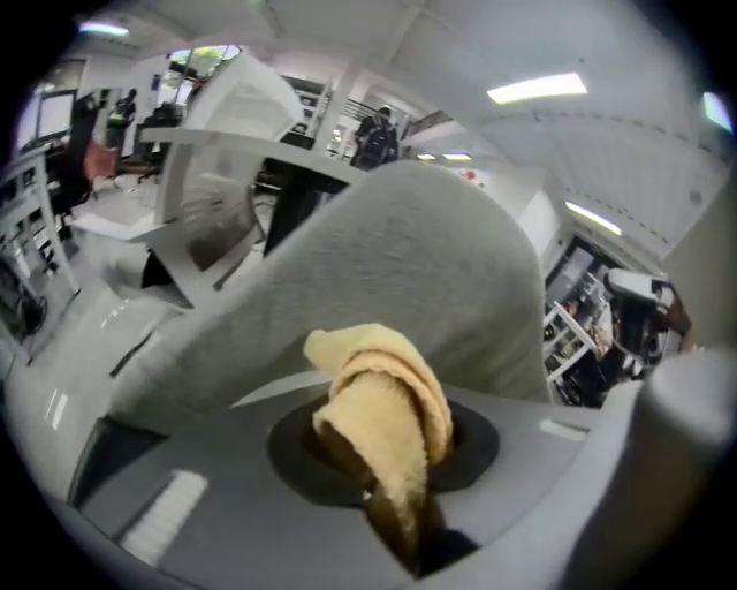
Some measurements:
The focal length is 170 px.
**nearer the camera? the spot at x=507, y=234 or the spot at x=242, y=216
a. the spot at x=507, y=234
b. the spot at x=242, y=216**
a

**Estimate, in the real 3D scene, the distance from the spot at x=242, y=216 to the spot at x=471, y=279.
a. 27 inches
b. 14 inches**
a

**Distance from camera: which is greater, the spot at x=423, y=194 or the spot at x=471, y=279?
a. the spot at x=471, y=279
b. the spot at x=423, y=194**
a

